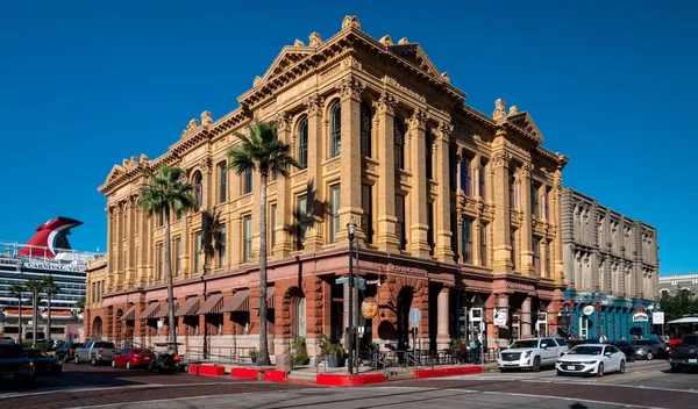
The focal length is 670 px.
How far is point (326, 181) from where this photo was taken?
1463 inches

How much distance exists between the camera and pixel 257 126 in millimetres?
35781

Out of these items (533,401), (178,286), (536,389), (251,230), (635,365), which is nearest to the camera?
(533,401)

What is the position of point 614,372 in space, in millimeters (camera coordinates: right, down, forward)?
(11576, 7321, 29094)

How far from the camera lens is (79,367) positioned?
143ft

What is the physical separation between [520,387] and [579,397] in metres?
3.69

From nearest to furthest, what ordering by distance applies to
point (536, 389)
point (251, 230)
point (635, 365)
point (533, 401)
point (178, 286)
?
point (533, 401)
point (536, 389)
point (635, 365)
point (251, 230)
point (178, 286)

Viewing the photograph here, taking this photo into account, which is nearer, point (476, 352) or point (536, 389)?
point (536, 389)

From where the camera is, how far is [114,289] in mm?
65125

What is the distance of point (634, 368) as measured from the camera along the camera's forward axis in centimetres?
3347

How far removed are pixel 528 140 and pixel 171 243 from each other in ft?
98.3

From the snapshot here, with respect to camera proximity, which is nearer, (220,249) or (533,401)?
(533,401)

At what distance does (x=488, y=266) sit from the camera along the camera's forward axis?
46062 millimetres

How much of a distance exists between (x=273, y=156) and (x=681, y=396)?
22726 millimetres

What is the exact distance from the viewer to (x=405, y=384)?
2661 cm

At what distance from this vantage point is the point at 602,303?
202 ft

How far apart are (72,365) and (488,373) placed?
100ft

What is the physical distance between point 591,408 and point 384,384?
11.3 m

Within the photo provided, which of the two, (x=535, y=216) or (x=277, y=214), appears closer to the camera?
(x=277, y=214)

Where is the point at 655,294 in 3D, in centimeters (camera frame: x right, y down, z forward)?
(3470, 1021, 7562)

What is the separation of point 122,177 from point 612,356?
5005cm

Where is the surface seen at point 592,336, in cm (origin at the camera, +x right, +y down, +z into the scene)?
(2239, 1213, 6138)

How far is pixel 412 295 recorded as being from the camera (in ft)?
123
